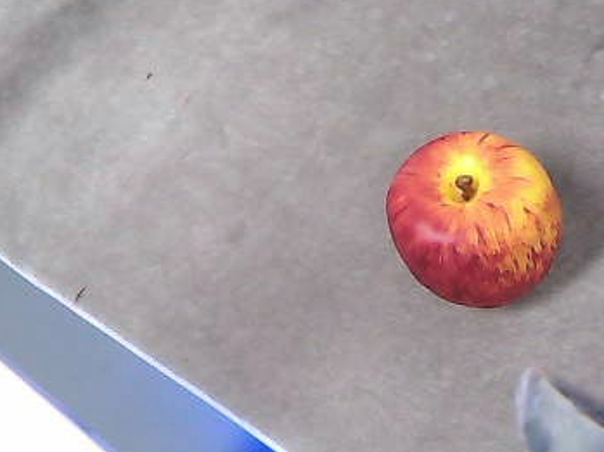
Prompt: Could you tell me how far to the left or right the apple near (473, 203) is from the fingers in cm? Round it. Just the number. Count right as positive.
Response: +9

Prompt: From the tips of the fingers, how far forward along the approach axis is the apple near (473, 203) in cm? Round it. Just the number.
Response: 18

